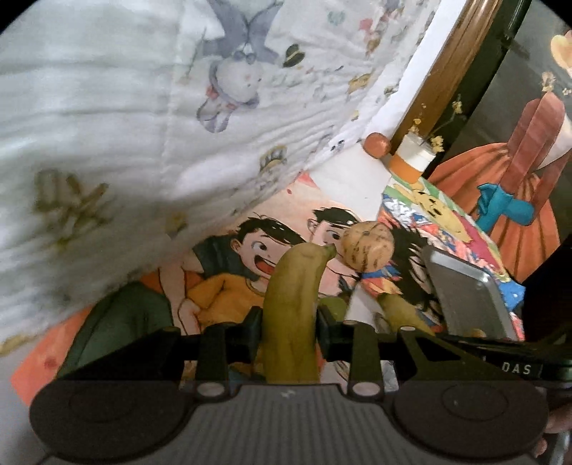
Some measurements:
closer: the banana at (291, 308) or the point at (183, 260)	banana at (291, 308)
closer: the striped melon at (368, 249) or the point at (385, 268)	striped melon at (368, 249)
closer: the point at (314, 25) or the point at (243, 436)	point at (243, 436)
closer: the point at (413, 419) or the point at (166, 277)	point at (413, 419)
